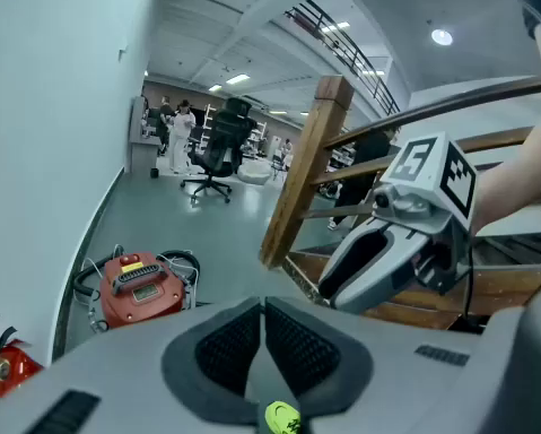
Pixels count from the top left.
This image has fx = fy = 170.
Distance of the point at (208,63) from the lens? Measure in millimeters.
Approx. 3337 mm.

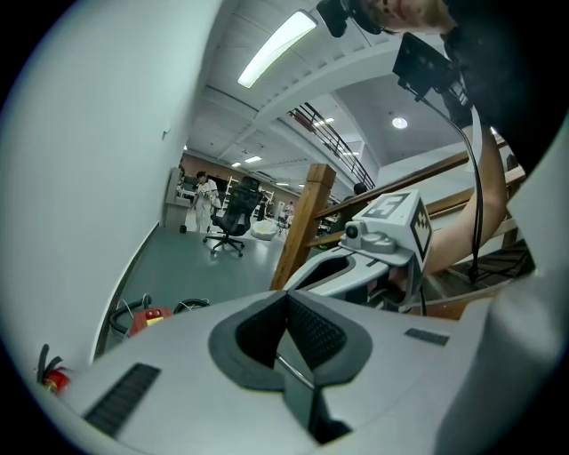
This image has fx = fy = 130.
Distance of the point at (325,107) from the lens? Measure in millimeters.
Approx. 3618 mm.

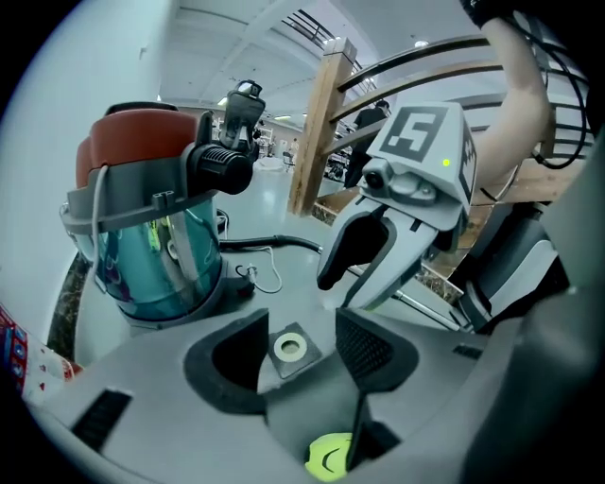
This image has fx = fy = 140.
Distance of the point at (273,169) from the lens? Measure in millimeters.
Approx. 3545 mm.

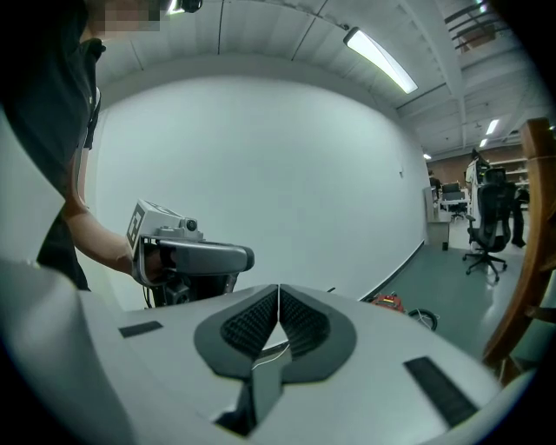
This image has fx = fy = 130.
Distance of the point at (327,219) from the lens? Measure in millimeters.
Approx. 898 mm.

